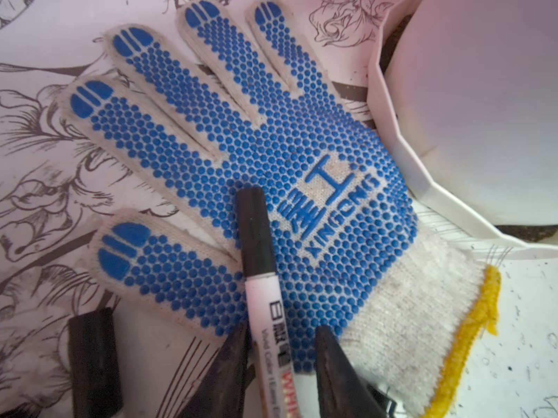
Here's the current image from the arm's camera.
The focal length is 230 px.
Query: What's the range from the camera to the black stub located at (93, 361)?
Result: about 3.3 inches
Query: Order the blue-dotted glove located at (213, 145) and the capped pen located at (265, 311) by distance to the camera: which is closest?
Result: the capped pen
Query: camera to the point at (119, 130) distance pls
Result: about 4.3 inches
